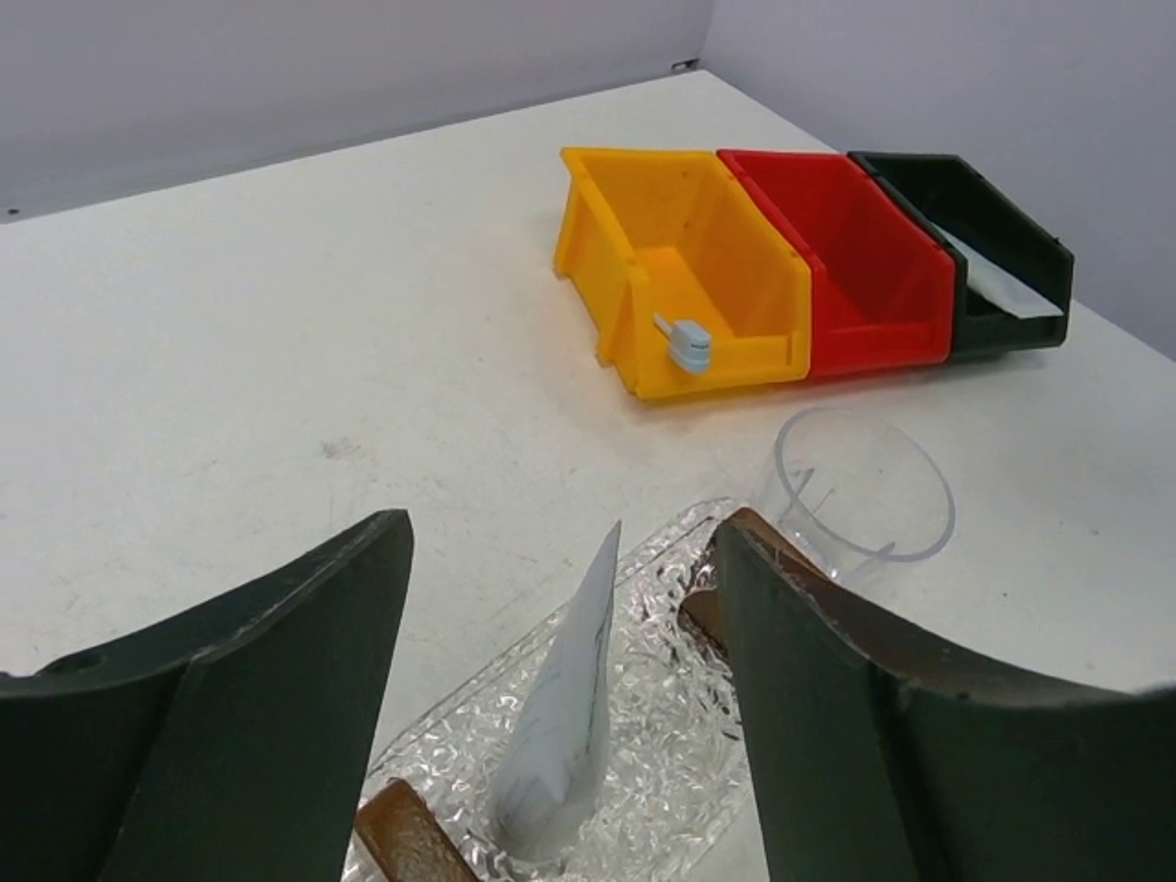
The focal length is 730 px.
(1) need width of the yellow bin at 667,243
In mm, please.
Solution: 171 mm
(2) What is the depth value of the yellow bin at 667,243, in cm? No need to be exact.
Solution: 56 cm
